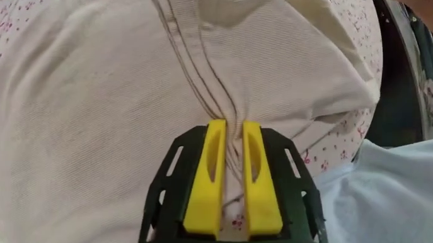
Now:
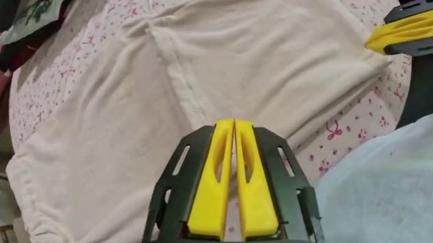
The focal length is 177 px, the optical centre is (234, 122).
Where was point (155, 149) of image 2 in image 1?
[108, 164]
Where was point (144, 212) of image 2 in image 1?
[97, 238]
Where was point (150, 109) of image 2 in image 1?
[103, 107]
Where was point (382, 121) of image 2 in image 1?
[345, 154]
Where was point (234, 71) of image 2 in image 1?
[220, 77]
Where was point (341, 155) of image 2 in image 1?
hidden
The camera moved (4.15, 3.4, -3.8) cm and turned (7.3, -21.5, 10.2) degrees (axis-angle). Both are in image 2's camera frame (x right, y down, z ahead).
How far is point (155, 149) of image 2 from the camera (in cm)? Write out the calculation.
Match in image 1: (108, 164)
Lens distortion: too large to triangulate
Depth ≈ 17.6 cm
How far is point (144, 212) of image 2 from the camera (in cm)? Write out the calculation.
Match in image 1: (97, 238)
Lens distortion: too large to triangulate
Depth ≈ 15.9 cm
